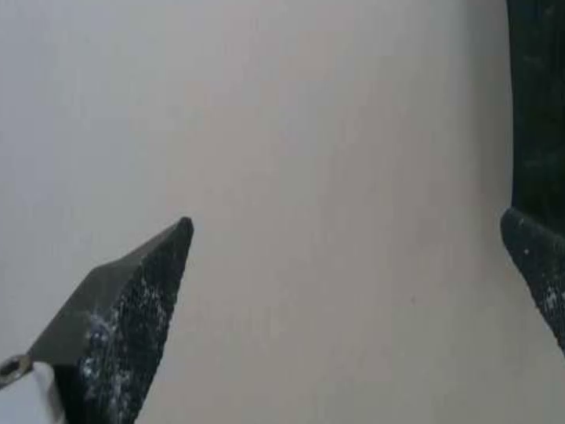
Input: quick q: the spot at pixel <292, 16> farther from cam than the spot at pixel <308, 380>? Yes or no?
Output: no
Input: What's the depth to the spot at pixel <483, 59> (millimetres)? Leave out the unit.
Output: 425
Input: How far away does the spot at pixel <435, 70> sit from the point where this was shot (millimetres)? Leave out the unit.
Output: 440
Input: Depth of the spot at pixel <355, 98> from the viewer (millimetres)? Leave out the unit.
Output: 468
